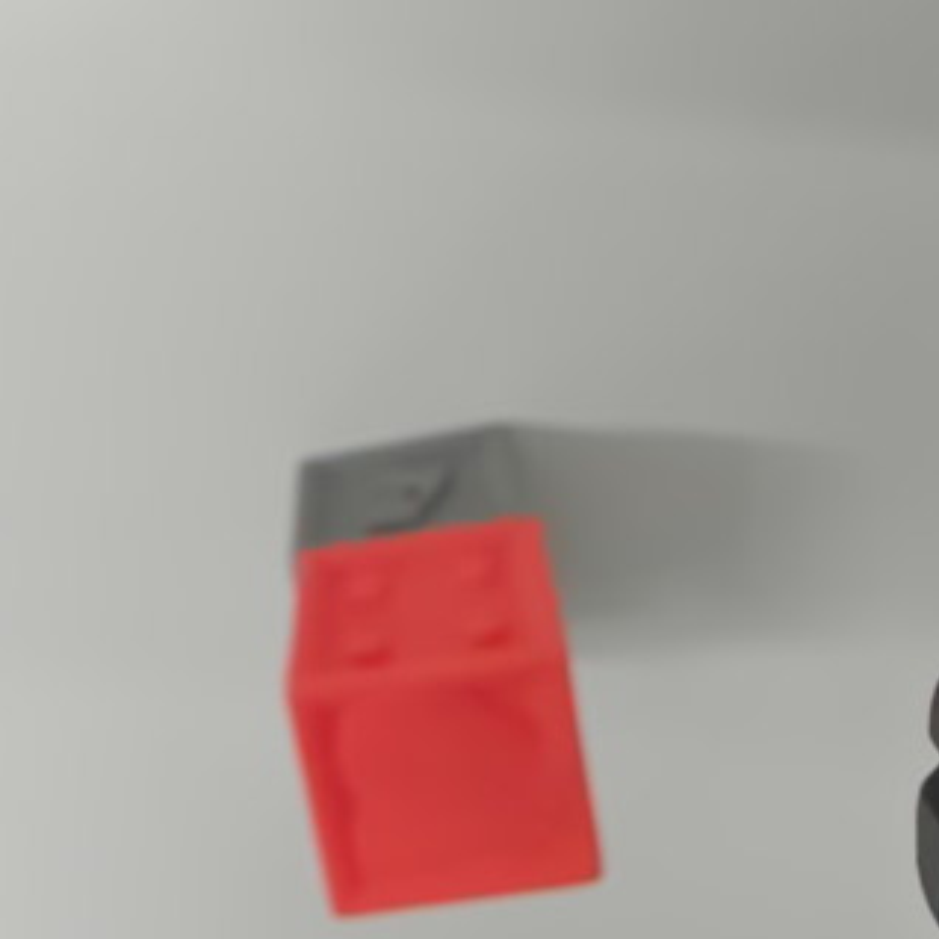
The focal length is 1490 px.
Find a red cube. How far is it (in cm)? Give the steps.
Location: (432, 680)
Endpoints: (405, 535), (464, 900)
Apparent size = √((464 − 405)² + (900 − 535)²) = 370 px
Actual size ≈ 7.4 cm
Distance from the camera = focal length × actual size / apparent size = 1490 × 7.4 / 370 = 29.8 cm
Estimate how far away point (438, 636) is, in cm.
29.0
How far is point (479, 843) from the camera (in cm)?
28.9
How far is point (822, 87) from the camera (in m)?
0.350
